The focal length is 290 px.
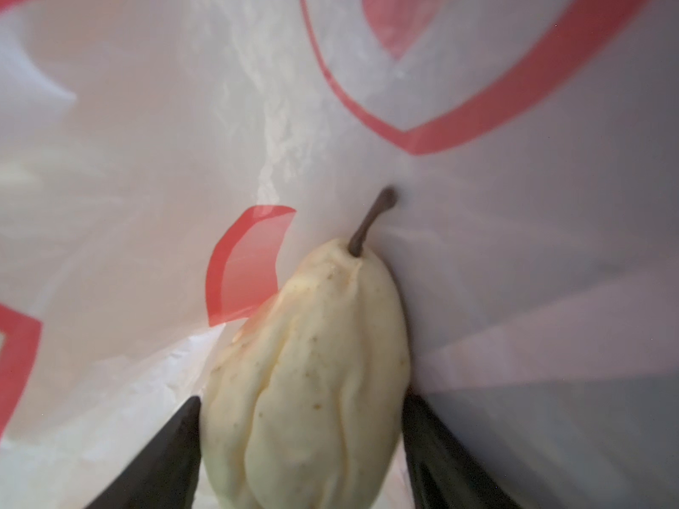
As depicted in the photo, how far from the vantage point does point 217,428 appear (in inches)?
2.93

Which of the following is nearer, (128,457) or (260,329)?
(260,329)

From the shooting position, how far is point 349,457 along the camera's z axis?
77mm

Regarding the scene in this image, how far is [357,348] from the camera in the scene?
7.8cm

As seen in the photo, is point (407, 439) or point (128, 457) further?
point (128, 457)

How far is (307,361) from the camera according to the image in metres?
0.074

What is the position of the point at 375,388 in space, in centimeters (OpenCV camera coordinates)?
(0.9, 3.4, 8.1)

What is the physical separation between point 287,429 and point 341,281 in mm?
38

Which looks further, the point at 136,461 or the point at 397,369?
the point at 397,369

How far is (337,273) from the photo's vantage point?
82 mm

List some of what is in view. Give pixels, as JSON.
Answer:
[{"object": "plastic bag", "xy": [91, 145]}, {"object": "brown stem", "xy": [373, 221]}]

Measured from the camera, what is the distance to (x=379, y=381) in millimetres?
81

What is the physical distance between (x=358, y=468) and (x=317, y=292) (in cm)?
4.4

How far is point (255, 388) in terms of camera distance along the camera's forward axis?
0.075 metres

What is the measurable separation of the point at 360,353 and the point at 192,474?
60 mm

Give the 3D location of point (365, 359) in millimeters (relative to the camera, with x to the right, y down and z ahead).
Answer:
(6, 26, 80)

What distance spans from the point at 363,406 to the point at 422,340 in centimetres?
2.4

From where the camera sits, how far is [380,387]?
8.2 centimetres
